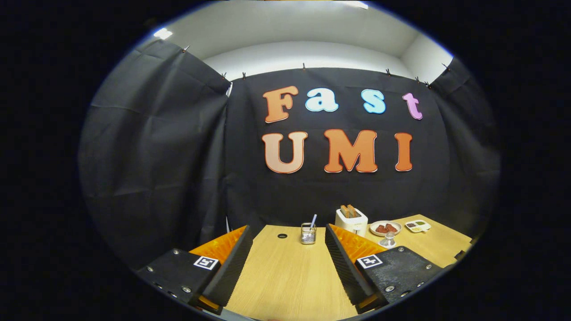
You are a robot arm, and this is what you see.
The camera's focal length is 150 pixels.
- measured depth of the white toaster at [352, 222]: 0.550 meters
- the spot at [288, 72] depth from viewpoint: 1.023 meters
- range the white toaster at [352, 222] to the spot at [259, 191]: 0.642 meters
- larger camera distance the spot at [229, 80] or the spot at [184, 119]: the spot at [229, 80]
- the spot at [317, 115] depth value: 0.934 meters
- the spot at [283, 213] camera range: 0.933 meters
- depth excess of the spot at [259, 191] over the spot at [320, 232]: 0.266 meters
